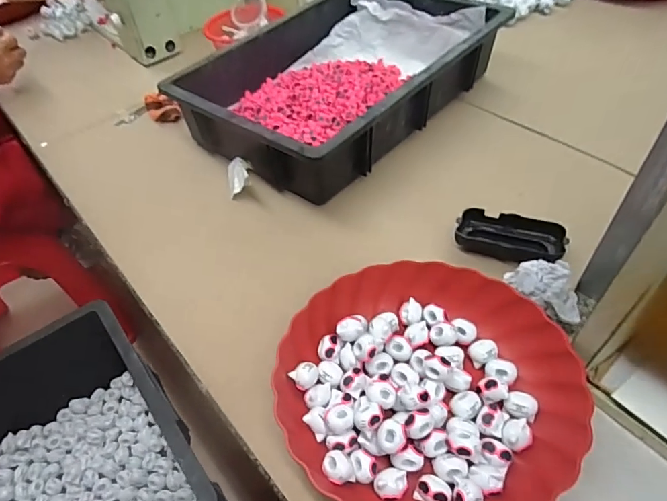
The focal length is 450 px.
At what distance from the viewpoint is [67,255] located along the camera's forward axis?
105.1 centimetres

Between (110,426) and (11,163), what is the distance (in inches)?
24.58

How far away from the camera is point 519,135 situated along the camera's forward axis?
2.210 feet

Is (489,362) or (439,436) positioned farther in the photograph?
(489,362)

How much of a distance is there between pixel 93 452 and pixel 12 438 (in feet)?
0.41

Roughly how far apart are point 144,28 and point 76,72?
17.8 centimetres

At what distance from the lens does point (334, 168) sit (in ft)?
1.88

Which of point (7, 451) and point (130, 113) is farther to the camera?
point (130, 113)

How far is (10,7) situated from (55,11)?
10.0 cm

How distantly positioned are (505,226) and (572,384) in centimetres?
21.8

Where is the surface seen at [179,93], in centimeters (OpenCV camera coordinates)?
(-20.9, -20.4, 62.1)

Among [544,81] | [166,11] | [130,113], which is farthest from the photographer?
[166,11]

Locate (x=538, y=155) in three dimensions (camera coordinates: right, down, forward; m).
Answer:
(0.272, -0.120, 0.642)

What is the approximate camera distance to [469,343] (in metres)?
0.42

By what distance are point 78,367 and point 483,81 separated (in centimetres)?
88.2

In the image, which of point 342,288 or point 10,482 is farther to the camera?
point 10,482

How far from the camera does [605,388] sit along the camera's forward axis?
1.239ft

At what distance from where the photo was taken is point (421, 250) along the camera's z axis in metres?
0.55

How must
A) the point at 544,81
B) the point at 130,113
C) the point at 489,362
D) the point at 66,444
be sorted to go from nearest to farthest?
1. the point at 489,362
2. the point at 66,444
3. the point at 544,81
4. the point at 130,113

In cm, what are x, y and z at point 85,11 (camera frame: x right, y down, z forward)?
(-60.5, -56.5, 113.2)

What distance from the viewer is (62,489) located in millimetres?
560

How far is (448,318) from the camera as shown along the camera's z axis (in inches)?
17.14

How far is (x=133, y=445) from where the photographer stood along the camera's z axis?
600 millimetres
